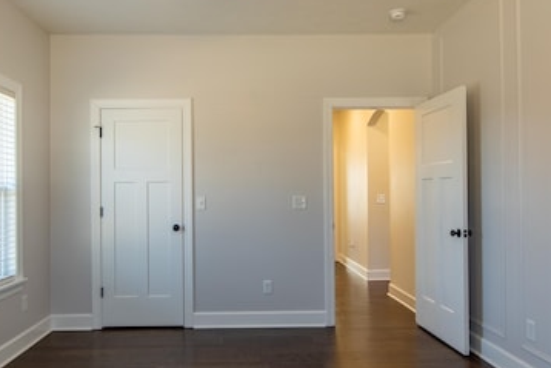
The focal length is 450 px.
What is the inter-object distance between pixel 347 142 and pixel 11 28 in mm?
5321

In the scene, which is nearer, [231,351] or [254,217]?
[231,351]

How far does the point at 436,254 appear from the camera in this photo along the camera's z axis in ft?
12.1

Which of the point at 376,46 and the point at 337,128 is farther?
the point at 337,128

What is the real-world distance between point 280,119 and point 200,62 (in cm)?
87

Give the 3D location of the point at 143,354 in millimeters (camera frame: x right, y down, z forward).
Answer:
(-985, 1269, 3273)

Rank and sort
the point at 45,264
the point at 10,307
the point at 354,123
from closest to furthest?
the point at 10,307
the point at 45,264
the point at 354,123

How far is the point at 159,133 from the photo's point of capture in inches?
154

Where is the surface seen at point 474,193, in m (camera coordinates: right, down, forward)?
(1.46, 0.07, 3.41)

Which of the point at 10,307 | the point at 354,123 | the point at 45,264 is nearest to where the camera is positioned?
the point at 10,307

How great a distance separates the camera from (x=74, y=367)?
3.02 m

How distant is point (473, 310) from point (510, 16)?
6.82 ft

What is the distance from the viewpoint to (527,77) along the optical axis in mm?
2817

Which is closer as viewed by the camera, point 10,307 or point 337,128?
point 10,307

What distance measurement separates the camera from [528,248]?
2.82 m

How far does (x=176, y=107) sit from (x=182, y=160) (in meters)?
0.48

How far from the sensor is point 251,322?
156 inches

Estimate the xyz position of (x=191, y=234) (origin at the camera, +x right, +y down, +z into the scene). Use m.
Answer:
(-0.75, 0.45, 3.93)

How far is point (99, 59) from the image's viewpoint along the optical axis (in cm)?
389

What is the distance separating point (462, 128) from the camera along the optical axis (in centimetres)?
328

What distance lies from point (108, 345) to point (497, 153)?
3198 millimetres

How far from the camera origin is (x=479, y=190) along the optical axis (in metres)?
3.35

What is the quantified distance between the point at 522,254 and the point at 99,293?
3279 millimetres
